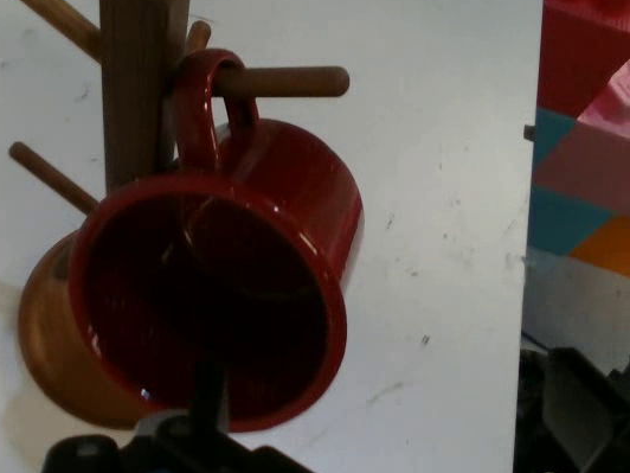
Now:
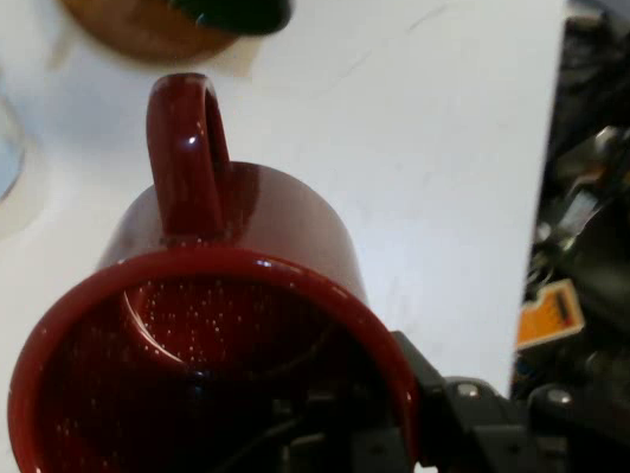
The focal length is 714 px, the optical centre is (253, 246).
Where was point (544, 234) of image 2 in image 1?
out of view
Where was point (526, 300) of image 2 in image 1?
out of view
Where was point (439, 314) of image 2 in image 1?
out of view
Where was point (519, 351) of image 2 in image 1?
out of view
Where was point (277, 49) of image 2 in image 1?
hidden
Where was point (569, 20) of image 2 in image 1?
hidden
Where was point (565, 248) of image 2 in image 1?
out of view
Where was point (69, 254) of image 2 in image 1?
out of view
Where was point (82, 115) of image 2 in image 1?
out of view
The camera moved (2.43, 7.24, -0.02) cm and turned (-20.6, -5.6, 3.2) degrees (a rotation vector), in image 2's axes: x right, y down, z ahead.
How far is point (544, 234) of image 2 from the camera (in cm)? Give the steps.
In image 1: out of view, so can't triangulate
Depth by eye ≈ 81.0 cm
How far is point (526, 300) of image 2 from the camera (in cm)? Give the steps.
In image 1: out of view, so can't triangulate
Depth by eye ≈ 86.4 cm
